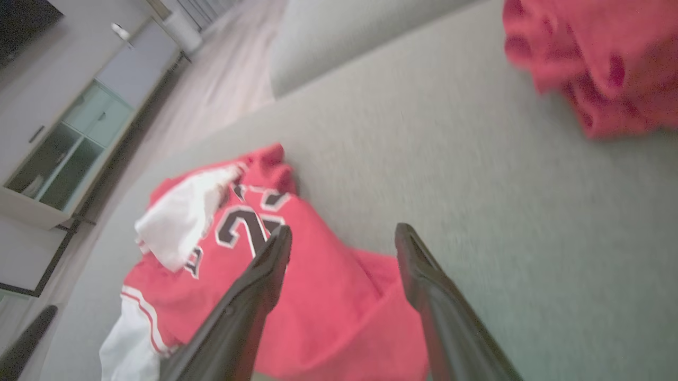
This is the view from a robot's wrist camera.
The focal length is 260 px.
Prompt: Is the spot at pixel (234, 356) less than 40 millimeters away from where the picture was taken? (Y/N)
Response: N.

Prompt: How much distance lies between the spot at pixel (430, 146) and the spot at pixel (484, 128), point to point? A rough figure will do.
Response: About 41 millimeters.

Prompt: How far is the spot at pixel (184, 52) from where the picture was taken? A rough figure will do.
Response: About 2735 millimeters.

Prompt: Which of the two, the spot at pixel (563, 73) or the spot at pixel (55, 111), is further from the camera?
Response: The spot at pixel (55, 111).

Prompt: How far away does the spot at pixel (484, 128) sit from the point where this was shot? A rough figure will do.
Response: About 200 millimeters.

Prompt: Need depth of the spot at pixel (430, 146) from the camera. A rough figure will do.
Response: About 215 millimeters.

Prompt: For this image, determine the depth of the spot at pixel (201, 51). A rough figure will do.
Response: About 2751 millimeters.

Prompt: What's the straight distance from the spot at pixel (184, 52) over to the spot at pixel (234, 356)? A rough figure will do.
Response: About 3584 millimeters.

